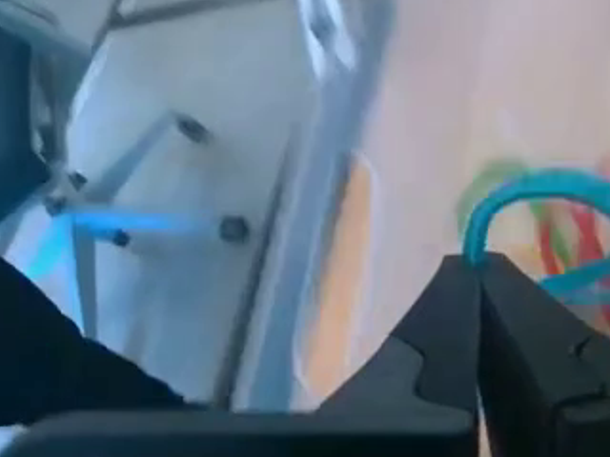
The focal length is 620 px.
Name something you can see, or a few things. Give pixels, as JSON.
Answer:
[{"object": "blue rubber band", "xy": [534, 183]}]

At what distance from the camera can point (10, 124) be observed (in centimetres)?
111.3

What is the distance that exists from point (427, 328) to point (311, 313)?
0.14 meters

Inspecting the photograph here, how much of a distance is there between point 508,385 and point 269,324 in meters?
0.15

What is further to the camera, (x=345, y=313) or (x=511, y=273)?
(x=345, y=313)

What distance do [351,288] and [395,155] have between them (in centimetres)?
5.2

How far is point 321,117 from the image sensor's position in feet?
0.83

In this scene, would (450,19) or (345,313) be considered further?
(450,19)

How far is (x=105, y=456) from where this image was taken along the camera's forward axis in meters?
0.04

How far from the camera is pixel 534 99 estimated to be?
0.20 metres

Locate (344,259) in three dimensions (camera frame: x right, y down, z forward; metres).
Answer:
(0.015, 0.011, 0.219)

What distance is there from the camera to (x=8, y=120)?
1.12 meters

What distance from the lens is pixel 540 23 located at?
0.695ft

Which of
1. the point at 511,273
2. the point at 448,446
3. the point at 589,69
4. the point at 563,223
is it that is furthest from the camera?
the point at 589,69

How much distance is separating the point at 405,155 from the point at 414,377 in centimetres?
16.6

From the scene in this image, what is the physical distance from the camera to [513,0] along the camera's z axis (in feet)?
0.73

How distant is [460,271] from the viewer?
0.10 meters

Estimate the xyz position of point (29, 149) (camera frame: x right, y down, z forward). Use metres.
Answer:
(-0.441, -0.132, 1.086)
